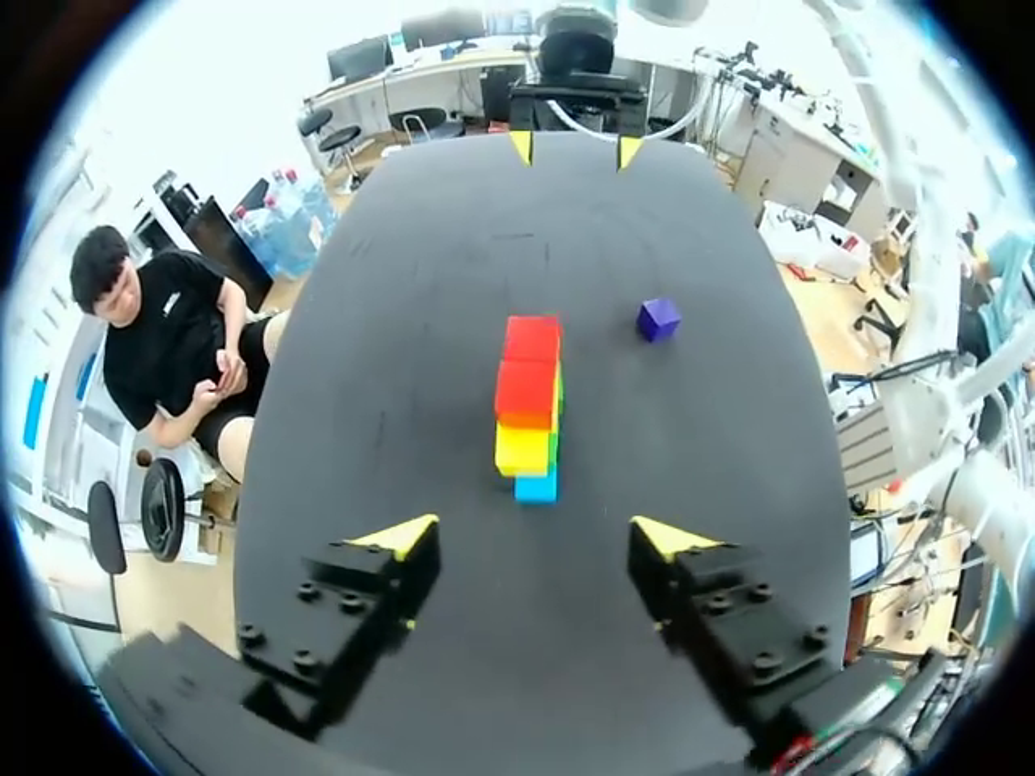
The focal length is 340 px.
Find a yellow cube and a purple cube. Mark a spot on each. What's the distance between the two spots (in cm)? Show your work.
Yellow cube: pixel (523, 448), depth ≈ 20.0 cm
Purple cube: pixel (659, 316), depth ≈ 30.6 cm
Gap in the image plane ≈ 16.7 cm
Depth gap = 30.6 - 20.0 = 10.6 cm
Straight-line distance = sqrt(gap in the image plane^2 + depth gap^2) = sqrt(16.7^2 + 10.6^2) = 19.8 cm
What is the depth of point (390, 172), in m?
0.51
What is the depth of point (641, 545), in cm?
9.4
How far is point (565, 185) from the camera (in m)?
0.45
